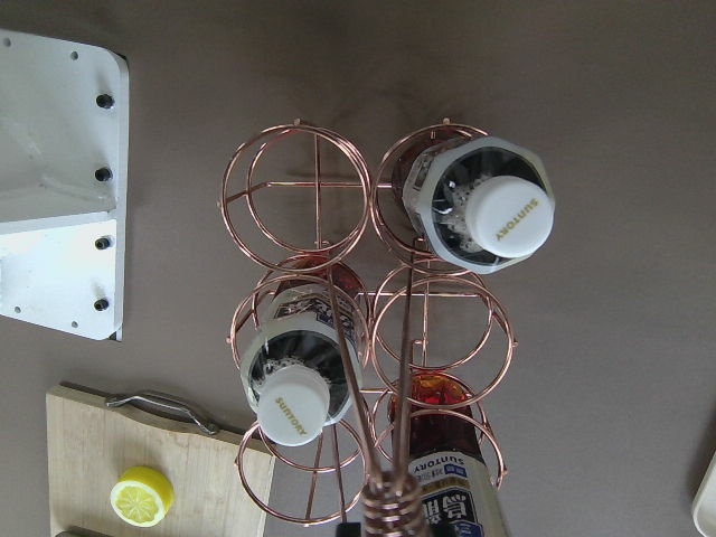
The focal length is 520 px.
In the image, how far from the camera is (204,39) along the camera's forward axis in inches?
15.50

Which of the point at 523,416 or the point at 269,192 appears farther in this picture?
the point at 523,416

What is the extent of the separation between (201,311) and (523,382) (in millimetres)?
287

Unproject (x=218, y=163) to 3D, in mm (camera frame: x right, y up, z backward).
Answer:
(-113, 87, -422)

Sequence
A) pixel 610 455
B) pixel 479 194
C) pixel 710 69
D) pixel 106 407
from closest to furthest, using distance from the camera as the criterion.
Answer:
pixel 479 194, pixel 710 69, pixel 610 455, pixel 106 407

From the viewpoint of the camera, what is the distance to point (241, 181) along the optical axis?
423mm

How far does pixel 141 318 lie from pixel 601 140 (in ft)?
1.35

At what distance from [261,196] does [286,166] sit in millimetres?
34

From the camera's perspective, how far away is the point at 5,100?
41.6 cm

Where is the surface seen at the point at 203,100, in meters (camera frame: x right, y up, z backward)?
(-0.122, 0.134, -0.408)

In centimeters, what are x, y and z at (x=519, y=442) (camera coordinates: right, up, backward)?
(14.2, -15.1, -45.9)

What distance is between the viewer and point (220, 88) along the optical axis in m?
0.40

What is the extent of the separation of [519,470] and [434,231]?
31.0 centimetres

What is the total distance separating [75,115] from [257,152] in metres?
0.15

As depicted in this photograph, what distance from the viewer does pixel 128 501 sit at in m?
0.50

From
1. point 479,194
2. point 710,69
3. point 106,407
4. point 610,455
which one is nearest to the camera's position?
point 479,194

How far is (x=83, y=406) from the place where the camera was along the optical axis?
1.647 feet

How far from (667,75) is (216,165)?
1.106 ft

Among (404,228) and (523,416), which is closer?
(404,228)

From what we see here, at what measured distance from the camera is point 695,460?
1.443 ft

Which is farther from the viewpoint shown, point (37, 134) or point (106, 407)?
point (106, 407)

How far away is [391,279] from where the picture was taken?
0.43 meters

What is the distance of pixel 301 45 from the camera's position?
38.4 cm
